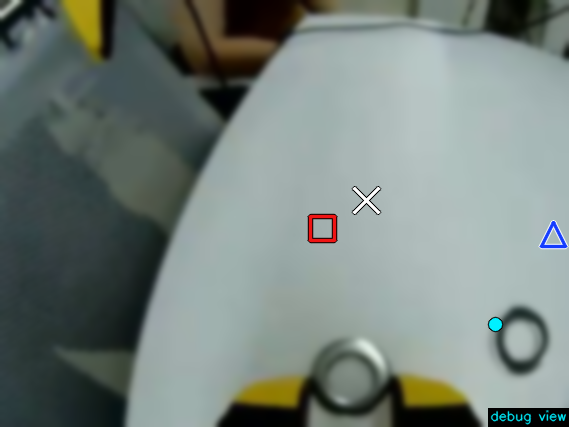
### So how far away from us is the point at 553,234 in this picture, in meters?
0.123 m

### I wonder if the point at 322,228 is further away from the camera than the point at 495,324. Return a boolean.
true

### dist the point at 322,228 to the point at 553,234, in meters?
0.143 m

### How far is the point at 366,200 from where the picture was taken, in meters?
0.163 m

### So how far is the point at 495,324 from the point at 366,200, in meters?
0.098 m

